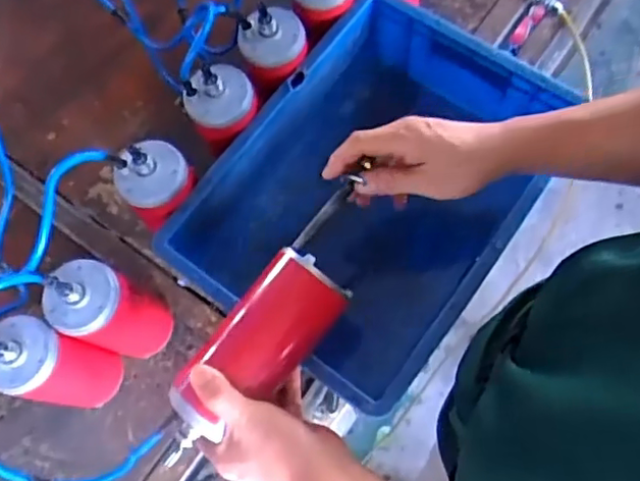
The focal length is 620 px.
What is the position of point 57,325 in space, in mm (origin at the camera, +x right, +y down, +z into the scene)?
(-252, 82, 597)

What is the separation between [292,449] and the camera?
48.8cm

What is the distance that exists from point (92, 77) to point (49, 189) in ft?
1.488

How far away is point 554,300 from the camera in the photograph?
0.471 metres

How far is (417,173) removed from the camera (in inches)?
21.55

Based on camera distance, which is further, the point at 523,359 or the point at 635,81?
the point at 635,81

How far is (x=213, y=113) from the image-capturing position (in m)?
0.655

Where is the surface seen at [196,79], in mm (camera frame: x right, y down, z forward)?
(-131, -170, 657)

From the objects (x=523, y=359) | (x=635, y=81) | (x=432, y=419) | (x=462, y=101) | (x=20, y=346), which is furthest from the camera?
(x=635, y=81)

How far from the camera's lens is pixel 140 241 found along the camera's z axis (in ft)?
2.576

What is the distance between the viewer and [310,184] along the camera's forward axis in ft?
2.626

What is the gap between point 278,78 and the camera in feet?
2.333

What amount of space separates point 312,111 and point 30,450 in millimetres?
514

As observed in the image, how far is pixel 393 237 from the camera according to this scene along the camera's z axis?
785mm

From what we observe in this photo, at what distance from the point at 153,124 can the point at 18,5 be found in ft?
0.988

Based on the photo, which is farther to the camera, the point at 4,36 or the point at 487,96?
the point at 4,36

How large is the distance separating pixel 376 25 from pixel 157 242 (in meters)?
0.354

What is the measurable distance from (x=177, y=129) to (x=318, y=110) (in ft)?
0.918

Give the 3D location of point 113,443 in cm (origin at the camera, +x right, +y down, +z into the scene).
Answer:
(-24.0, 23.6, 72.2)

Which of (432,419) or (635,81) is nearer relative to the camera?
(432,419)

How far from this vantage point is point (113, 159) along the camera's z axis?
62.0cm

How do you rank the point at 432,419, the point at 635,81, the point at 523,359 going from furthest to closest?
the point at 635,81, the point at 432,419, the point at 523,359
